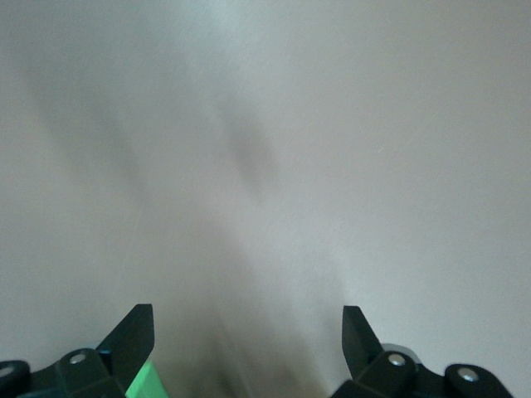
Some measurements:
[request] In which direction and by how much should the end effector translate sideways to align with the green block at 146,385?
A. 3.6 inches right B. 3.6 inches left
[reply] B. 3.6 inches left
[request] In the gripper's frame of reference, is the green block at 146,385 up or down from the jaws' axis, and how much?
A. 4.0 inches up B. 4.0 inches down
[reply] B. 4.0 inches down
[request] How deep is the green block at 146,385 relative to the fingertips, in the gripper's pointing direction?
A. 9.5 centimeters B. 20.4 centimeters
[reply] A. 9.5 centimeters
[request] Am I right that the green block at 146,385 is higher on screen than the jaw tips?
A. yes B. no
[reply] B. no
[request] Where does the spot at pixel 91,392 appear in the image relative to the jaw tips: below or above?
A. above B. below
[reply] B. below
